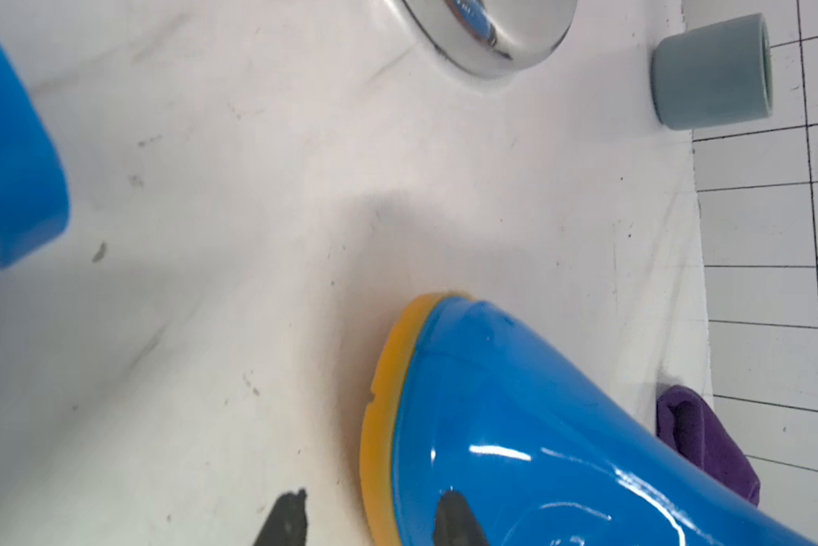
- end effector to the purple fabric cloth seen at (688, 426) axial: 21.7 centimeters
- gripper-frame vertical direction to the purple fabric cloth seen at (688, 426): down
